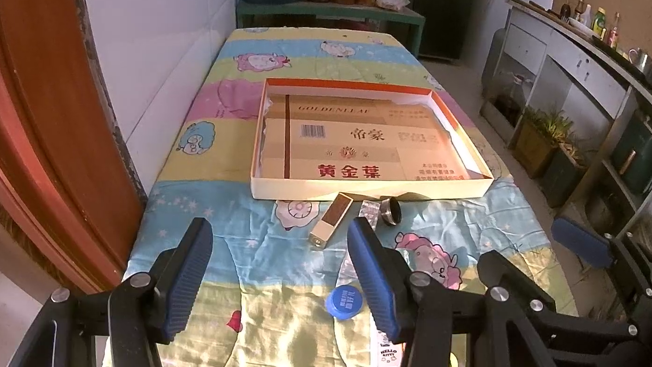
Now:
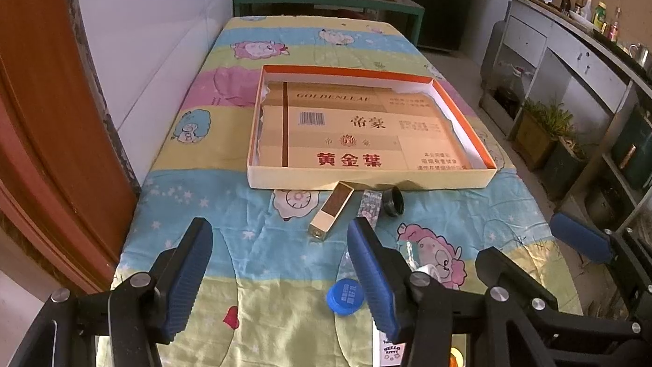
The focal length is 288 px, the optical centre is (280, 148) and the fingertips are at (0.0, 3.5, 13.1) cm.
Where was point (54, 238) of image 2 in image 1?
[63, 244]
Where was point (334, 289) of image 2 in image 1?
[333, 295]
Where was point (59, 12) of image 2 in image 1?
[71, 29]
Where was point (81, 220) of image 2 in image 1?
[91, 228]
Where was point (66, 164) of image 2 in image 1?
[77, 175]
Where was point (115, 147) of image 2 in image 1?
[124, 157]
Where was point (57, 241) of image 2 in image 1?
[66, 247]
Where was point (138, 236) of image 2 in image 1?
[145, 243]
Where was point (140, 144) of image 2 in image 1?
[147, 156]
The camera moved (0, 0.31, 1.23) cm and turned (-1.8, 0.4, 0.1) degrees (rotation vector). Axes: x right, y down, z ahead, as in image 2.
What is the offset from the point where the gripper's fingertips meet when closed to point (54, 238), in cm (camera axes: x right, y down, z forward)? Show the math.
Match in image 1: (63, 244)
Lens distortion: too large to triangulate
Depth by eye ≈ 19.4 cm
Right of the camera ≈ -20.7 cm
Down from the camera ≈ 8.3 cm
Offset = (right, down, depth) - fingertips = (-20.7, 8.3, 19.4) - (0.0, 3.5, 13.1) = (-20.7, 4.8, 6.3) cm
Between the fingers? no
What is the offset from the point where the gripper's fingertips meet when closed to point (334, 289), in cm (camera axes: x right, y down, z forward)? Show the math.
Match in image 1: (333, 295)
Lens distortion: too large to triangulate
Depth by eye ≈ 20.4 cm
Right of the camera ≈ 4.2 cm
Down from the camera ≈ 11.1 cm
Offset = (right, down, depth) - fingertips = (4.2, 11.1, 20.4) - (0.0, 3.5, 13.1) = (4.2, 7.6, 7.3) cm
Between the fingers? no
